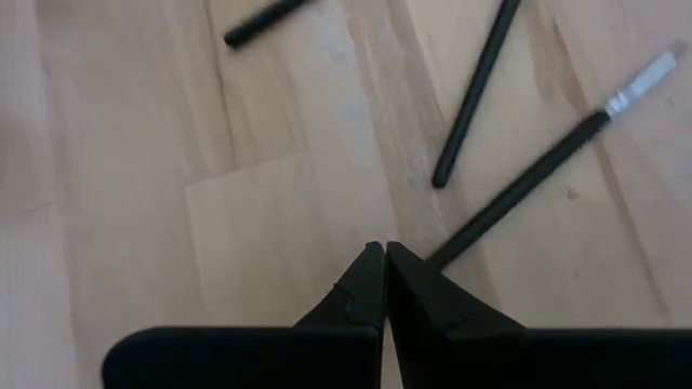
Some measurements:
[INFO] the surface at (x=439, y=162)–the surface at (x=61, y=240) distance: 14 centimetres
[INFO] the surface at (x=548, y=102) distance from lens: 12 centimetres
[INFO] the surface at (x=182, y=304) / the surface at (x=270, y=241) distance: 4 centimetres
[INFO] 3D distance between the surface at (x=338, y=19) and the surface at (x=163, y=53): 7 centimetres
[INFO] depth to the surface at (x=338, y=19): 13 centimetres
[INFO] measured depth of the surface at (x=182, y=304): 12 centimetres
